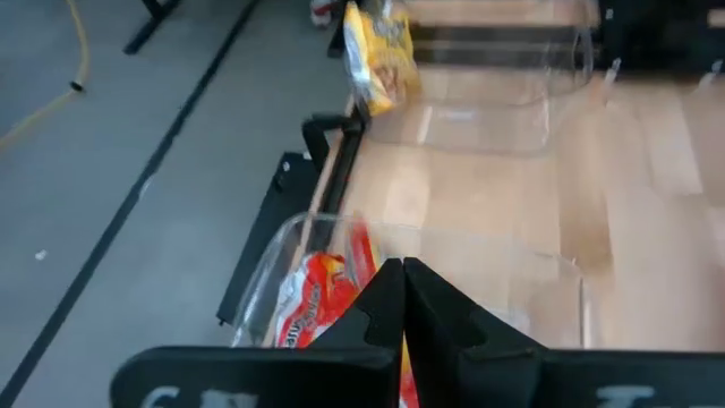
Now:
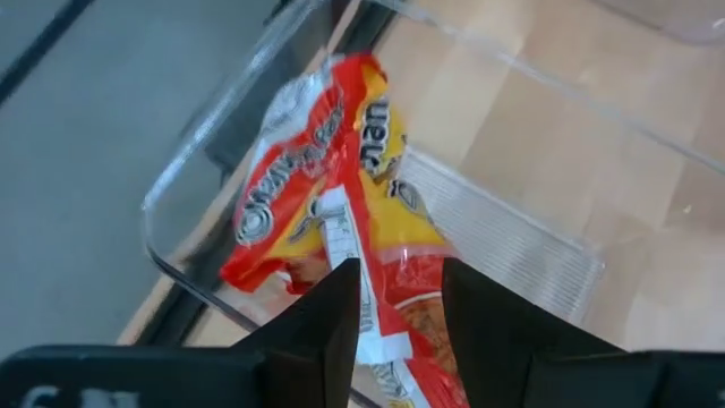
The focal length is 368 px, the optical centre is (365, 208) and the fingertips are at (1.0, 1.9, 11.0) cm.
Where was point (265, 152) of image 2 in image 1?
[283, 324]
